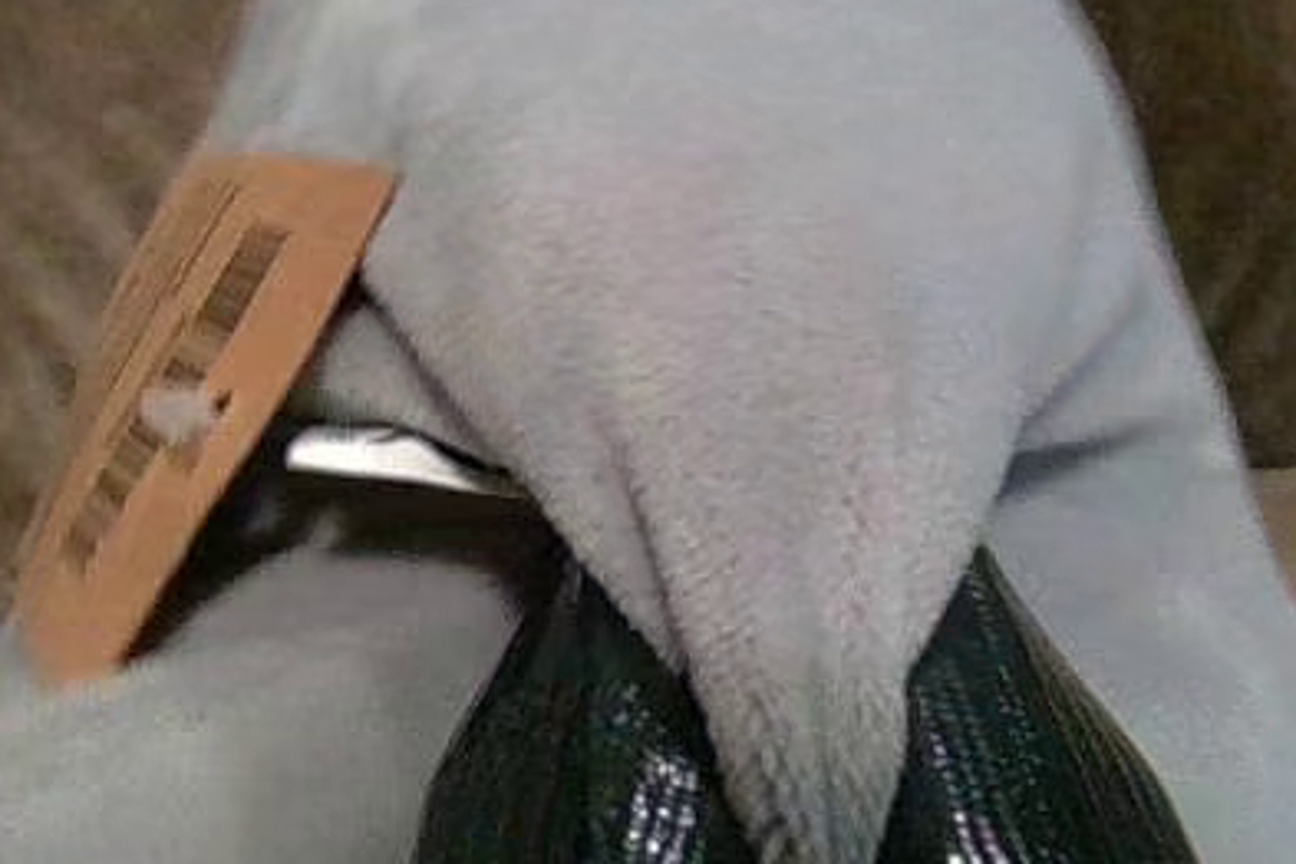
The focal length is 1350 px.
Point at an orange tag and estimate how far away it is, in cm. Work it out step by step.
Pixel: (222, 305)
Endpoints: (32, 654), (302, 159)
Apparent size = √((302 − 32)² + (654 − 159)²) = 564 px
Physical size ≈ 4.9 cm
Distance from the camera = focal length × physical size ÷ apparent size = 1350 × 4.9 ÷ 564 = 11.7 cm
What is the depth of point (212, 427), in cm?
11.7
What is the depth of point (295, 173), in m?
0.121
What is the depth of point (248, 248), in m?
0.123
